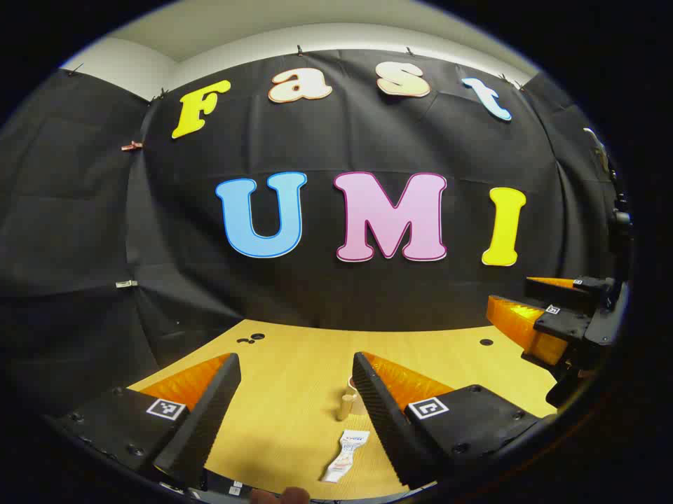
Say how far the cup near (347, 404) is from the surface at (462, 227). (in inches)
25.9 in.
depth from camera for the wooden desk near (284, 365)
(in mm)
558 mm.
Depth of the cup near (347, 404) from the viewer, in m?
0.318 m.
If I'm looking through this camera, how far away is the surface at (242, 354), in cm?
58.6 cm.
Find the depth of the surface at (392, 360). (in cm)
59.8 cm.
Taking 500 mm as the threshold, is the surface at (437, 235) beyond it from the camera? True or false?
True.
